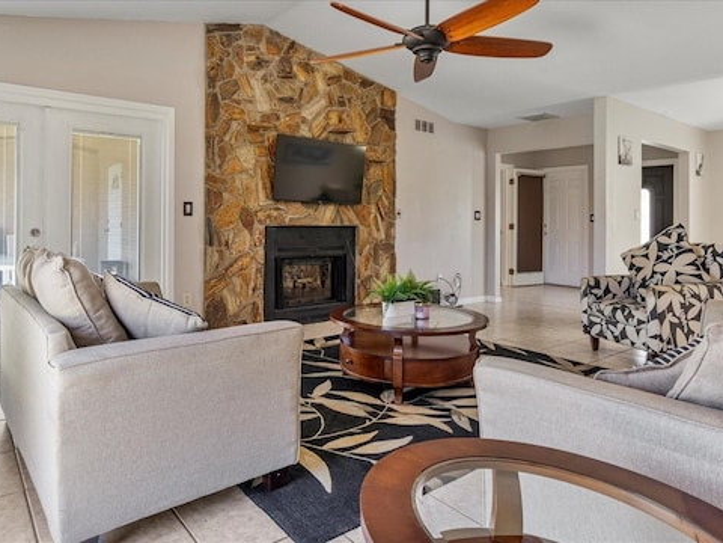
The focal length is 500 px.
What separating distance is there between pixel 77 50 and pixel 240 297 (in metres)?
2.38

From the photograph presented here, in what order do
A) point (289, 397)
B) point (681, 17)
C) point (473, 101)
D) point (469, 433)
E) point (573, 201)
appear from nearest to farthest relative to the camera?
point (289, 397) < point (469, 433) < point (681, 17) < point (473, 101) < point (573, 201)

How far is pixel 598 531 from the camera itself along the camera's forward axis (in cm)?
107

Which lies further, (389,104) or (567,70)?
(389,104)

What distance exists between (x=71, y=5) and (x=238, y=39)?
5.08 feet

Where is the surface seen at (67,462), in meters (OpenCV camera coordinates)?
(-0.81, 0.52, 1.33)

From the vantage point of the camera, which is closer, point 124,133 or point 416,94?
point 124,133

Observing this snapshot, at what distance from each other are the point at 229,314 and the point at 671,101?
5.15 meters

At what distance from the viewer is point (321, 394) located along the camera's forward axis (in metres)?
2.96

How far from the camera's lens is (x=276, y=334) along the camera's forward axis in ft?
5.68

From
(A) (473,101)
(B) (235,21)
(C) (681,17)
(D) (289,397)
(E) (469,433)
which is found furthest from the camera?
(A) (473,101)

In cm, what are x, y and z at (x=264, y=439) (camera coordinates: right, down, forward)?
(-34, 59, 175)

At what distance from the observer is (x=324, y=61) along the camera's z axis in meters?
3.59

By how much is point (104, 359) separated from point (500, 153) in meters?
6.48

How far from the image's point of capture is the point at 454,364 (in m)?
2.91

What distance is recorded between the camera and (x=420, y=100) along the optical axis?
6.03m

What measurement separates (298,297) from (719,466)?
4.56 metres

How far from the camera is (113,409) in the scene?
139 cm

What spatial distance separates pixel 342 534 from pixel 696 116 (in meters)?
6.78

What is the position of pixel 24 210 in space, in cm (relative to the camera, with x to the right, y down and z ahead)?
(-243, -44, 348)

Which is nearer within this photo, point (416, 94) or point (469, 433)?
point (469, 433)

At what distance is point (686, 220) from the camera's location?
22.5 ft

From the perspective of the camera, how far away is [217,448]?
5.34 feet
